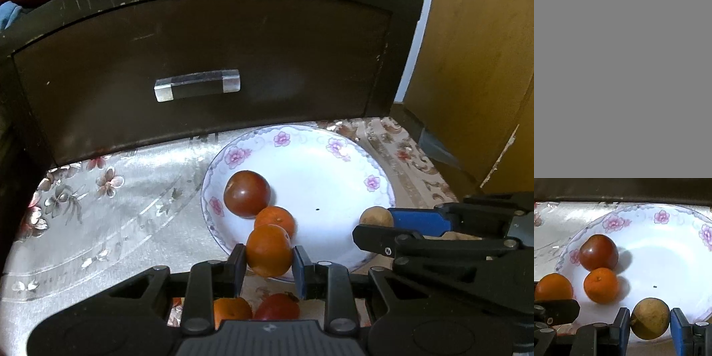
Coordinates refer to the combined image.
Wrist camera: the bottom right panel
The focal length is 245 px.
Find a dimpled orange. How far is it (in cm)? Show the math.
Location: (601, 285)
Edge pixels: (589, 273), (615, 299)
Size in the image = sqrt((615 - 589)^2 + (299 - 273)^2) = 37 px
Real size: about 3.5 cm
Depth = focal length * real size / size in the image = 245 * 3.5 / 37 = 23.2 cm
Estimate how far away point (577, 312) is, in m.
0.17
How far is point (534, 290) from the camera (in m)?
0.18
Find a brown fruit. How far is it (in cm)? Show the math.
Location: (649, 318)
Edge pixels: (646, 340), (654, 298)
Size in the image = sqrt((654 - 646)^2 + (340 - 298)^2) = 43 px
Real size: about 2.5 cm
Depth = focal length * real size / size in the image = 245 * 2.5 / 43 = 14.2 cm
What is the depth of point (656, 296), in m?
0.23
